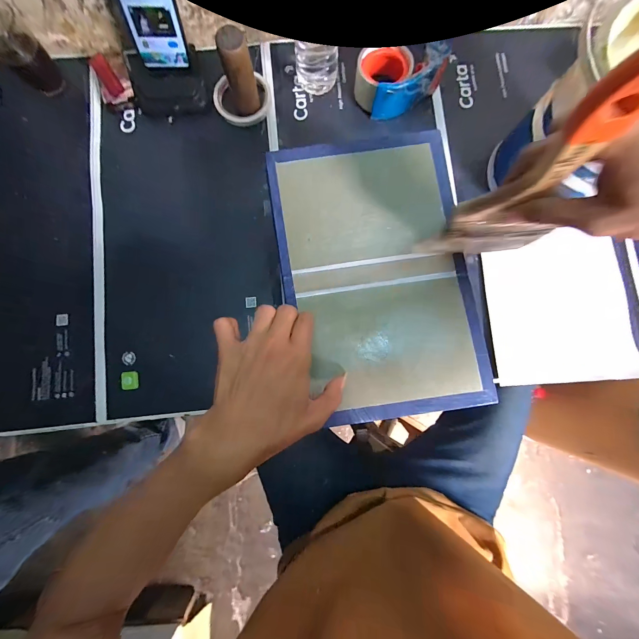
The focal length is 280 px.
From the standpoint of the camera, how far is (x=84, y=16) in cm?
47.0

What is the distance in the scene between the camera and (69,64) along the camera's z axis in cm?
50.0

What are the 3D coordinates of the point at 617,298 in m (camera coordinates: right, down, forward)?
(0.481, -0.033, 0.447)

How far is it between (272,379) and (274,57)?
0.592 m

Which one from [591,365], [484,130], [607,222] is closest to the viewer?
[607,222]

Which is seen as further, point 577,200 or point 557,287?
point 557,287

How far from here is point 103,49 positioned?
0.512 metres

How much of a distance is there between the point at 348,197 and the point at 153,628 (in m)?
1.484

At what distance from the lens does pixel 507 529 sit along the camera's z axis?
1282 mm

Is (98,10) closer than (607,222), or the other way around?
(607,222)

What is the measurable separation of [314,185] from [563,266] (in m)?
0.486

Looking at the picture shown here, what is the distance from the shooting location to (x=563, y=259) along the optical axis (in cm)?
49.9

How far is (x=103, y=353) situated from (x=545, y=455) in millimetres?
1669

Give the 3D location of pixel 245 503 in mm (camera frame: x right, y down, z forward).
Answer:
(-319, 789, 1191)

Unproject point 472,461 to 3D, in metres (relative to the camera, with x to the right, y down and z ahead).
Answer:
(0.267, 0.249, 0.486)

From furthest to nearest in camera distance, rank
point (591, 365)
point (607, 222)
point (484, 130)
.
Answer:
point (484, 130) → point (591, 365) → point (607, 222)

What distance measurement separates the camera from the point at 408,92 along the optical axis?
17.45 inches

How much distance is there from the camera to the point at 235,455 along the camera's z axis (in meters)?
0.204

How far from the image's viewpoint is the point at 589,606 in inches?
47.94

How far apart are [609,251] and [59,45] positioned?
1.020 meters

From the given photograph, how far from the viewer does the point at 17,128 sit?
1.686 ft

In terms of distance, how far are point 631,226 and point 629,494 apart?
1.755 meters
